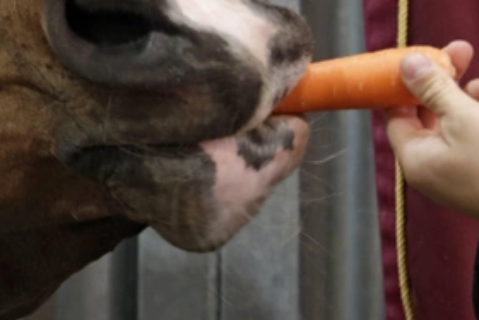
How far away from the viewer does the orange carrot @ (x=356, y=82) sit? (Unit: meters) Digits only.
1.225
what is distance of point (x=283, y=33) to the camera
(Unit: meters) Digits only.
1.208
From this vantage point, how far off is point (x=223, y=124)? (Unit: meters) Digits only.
1.179
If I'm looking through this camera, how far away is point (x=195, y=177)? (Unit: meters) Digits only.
1.191
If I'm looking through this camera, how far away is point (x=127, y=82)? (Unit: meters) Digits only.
1.175
